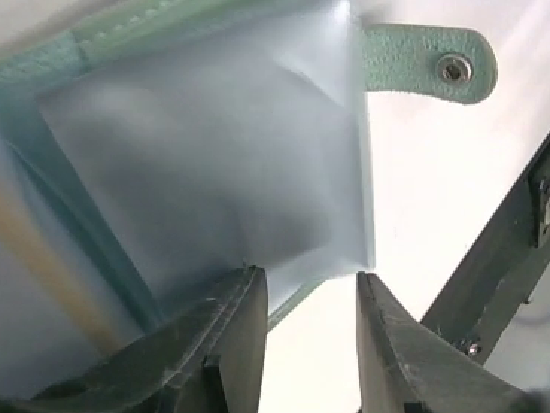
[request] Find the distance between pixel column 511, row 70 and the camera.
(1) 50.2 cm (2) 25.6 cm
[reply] (2) 25.6 cm
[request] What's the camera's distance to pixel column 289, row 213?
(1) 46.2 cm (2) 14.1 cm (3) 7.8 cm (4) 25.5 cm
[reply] (2) 14.1 cm
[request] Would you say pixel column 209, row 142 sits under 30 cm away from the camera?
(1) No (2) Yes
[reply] (2) Yes
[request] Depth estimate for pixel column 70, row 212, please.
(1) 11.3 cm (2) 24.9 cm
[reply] (1) 11.3 cm
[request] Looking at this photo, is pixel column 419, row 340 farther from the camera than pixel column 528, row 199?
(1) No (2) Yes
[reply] (1) No
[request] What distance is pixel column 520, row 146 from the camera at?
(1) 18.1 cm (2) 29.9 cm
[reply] (2) 29.9 cm
